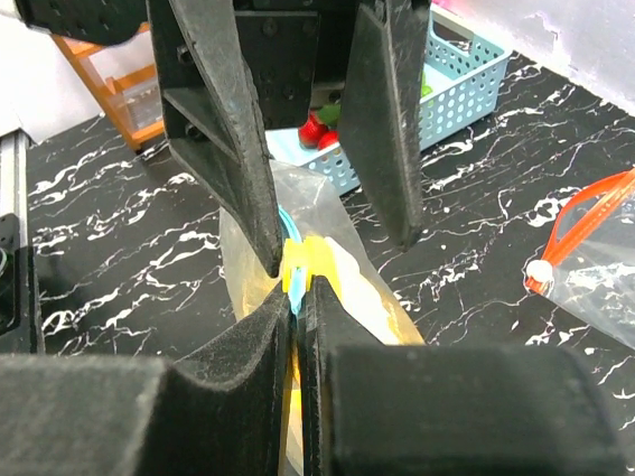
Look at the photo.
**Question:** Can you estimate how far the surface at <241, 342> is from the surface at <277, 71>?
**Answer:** 11.8 centimeters

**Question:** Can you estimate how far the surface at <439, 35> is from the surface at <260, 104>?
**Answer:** 53.5 centimeters

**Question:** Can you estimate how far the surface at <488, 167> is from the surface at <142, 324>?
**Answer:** 41.6 centimeters

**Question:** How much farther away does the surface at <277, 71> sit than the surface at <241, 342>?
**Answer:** 8.1 centimeters

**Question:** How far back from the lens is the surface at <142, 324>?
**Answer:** 46.3 centimeters

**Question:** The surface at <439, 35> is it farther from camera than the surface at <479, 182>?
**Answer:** yes

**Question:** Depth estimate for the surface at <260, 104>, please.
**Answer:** 17.9 centimeters

